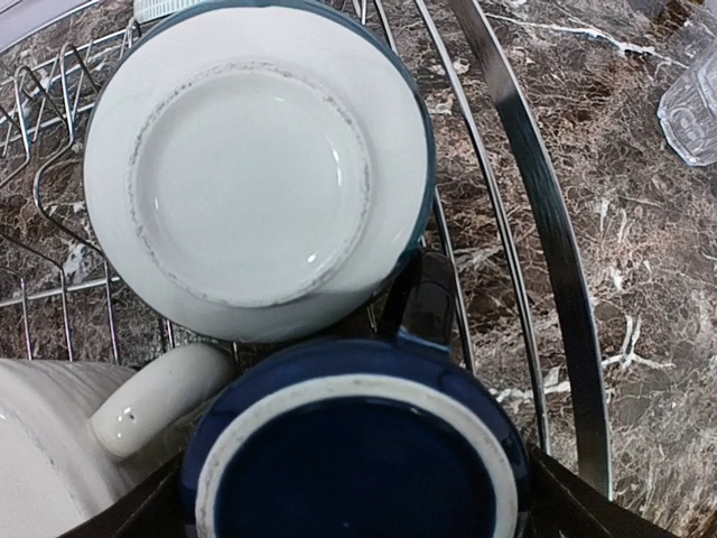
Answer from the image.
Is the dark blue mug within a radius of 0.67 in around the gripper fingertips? No.
